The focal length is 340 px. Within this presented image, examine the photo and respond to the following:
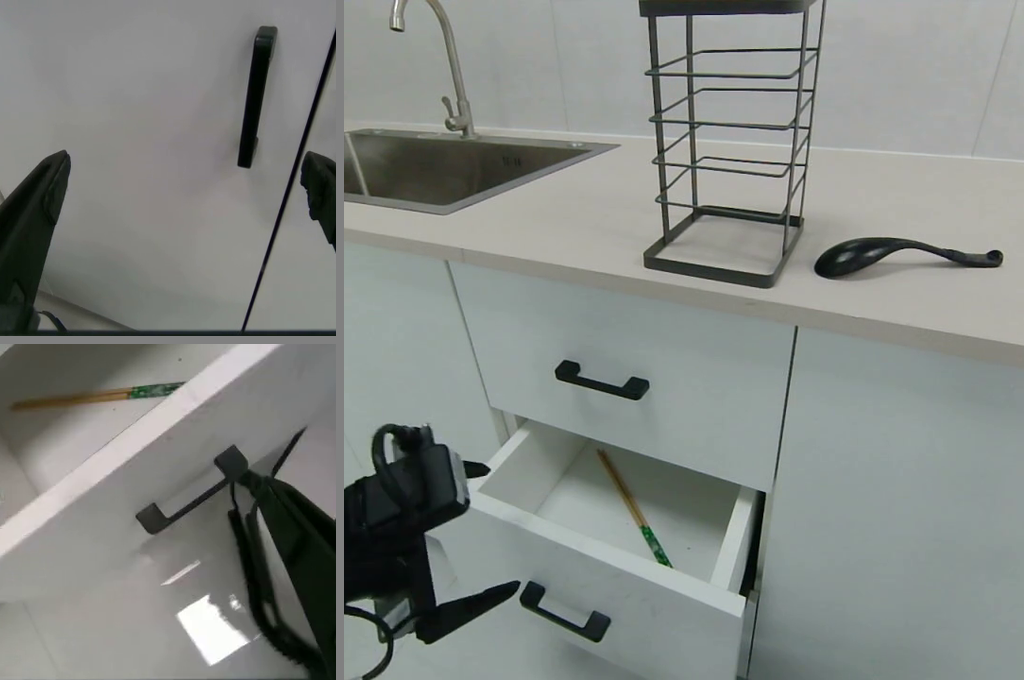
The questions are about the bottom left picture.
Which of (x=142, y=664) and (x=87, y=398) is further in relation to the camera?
(x=142, y=664)

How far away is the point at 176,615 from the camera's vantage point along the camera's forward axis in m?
0.723

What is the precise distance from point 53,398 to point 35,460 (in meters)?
0.089

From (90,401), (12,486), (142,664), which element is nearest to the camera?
(12,486)

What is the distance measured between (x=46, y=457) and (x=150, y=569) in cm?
38.1

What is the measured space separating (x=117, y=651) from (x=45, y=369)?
557 millimetres

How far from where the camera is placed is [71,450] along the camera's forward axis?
42.5cm

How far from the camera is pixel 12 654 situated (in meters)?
0.718

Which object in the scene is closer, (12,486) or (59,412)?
(12,486)

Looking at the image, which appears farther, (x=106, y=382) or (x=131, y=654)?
(x=131, y=654)

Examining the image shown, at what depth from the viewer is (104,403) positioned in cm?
43.0

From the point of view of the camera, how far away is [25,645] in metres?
0.719

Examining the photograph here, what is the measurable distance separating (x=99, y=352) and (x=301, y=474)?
1.043 ft

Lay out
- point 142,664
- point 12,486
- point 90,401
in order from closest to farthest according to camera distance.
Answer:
1. point 12,486
2. point 90,401
3. point 142,664

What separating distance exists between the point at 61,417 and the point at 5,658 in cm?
58.4

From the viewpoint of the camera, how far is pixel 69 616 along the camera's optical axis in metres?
0.721

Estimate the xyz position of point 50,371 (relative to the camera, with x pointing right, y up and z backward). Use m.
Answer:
(-0.160, 0.193, -0.447)

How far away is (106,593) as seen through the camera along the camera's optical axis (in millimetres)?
722

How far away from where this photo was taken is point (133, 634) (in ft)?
2.323

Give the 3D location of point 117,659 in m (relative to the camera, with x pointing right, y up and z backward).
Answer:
(-0.105, -0.309, -0.704)

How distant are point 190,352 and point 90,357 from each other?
0.131 m

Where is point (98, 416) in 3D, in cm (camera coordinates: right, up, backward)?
(-9.0, 12.2, -42.9)

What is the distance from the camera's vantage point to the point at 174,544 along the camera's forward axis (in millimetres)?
744
